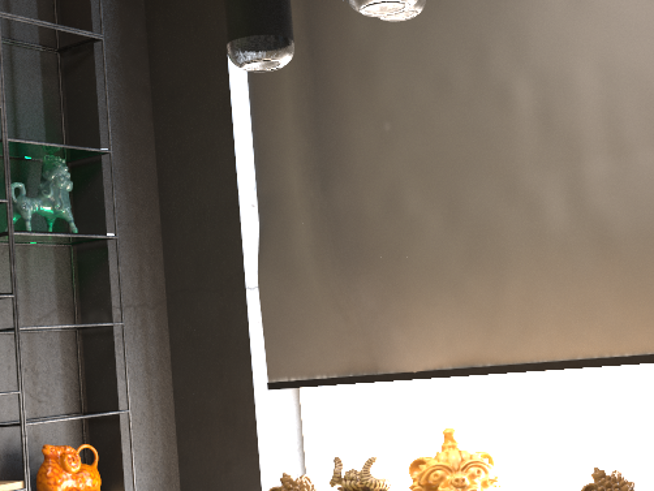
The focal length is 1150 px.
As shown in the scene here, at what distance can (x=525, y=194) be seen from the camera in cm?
384

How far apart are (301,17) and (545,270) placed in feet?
4.70

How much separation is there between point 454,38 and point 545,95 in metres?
0.42

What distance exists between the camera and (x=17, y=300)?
4.13 metres

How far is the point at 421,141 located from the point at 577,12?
715 mm

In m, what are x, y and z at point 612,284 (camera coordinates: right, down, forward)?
(0.92, 0.12, 3.64)

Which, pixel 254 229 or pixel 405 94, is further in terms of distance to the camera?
pixel 254 229

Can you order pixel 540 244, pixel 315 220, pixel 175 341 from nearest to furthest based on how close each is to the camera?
1. pixel 540 244
2. pixel 315 220
3. pixel 175 341

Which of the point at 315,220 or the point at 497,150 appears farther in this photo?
the point at 315,220

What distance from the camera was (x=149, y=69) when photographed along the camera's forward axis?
4.92 metres

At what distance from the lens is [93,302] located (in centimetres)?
466

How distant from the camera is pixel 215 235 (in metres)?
4.67

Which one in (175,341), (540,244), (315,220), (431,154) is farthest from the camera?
(175,341)

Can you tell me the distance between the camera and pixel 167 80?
4.86 meters

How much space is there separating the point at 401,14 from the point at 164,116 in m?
23.2

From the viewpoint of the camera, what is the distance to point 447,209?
401 centimetres

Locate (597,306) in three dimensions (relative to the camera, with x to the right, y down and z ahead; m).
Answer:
(0.87, 0.20, 3.67)

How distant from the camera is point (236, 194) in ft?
15.1

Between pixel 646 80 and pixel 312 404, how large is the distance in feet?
6.42

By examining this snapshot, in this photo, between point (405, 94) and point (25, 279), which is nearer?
point (405, 94)

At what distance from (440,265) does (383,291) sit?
252mm

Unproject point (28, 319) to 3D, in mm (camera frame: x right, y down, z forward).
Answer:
(-1138, 284, 4497)

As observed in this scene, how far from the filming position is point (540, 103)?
150 inches
